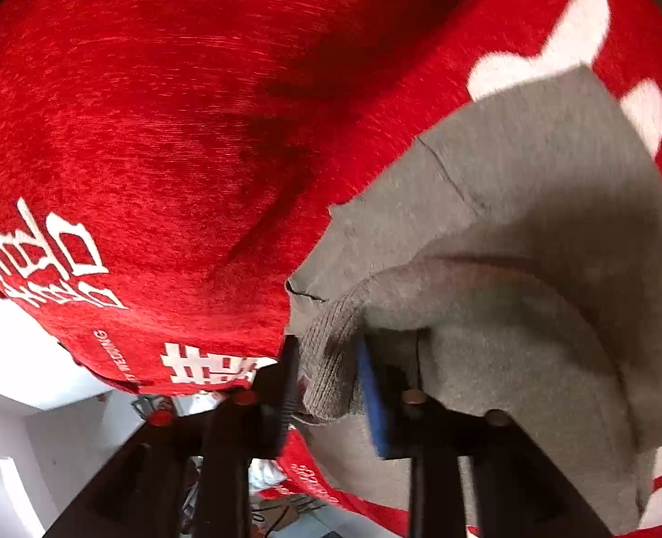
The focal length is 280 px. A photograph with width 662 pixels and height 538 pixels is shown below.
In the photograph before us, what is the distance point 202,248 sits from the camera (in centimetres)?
23.7

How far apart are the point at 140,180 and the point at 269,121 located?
99 millimetres

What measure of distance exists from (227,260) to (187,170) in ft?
0.372

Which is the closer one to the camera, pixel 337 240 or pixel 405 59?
pixel 405 59

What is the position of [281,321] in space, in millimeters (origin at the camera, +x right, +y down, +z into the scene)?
(-77, 81, 437)

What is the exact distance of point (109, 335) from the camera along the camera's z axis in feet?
1.450

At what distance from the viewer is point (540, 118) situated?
92 mm

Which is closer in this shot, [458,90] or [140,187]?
[458,90]

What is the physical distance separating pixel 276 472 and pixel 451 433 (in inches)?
42.56

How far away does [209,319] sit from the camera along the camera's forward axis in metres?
0.366

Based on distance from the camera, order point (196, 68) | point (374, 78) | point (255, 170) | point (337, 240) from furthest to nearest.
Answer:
point (337, 240), point (255, 170), point (374, 78), point (196, 68)

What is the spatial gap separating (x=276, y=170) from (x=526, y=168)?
6.26 inches

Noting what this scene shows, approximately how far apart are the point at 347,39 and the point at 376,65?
2.7 cm

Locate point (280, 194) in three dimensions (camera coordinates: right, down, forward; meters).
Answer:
(-0.039, -0.058, 0.214)

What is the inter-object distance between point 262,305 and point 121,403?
2881mm

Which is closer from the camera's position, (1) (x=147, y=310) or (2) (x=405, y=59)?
(2) (x=405, y=59)

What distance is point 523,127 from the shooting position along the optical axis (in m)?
0.101

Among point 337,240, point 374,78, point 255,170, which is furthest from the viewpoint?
point 337,240

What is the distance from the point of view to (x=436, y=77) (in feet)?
0.442

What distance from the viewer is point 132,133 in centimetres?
12.6

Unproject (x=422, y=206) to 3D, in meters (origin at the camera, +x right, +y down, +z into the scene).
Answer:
(0.058, -0.040, 0.172)

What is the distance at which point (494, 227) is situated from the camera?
132 millimetres

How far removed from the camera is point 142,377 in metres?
0.662
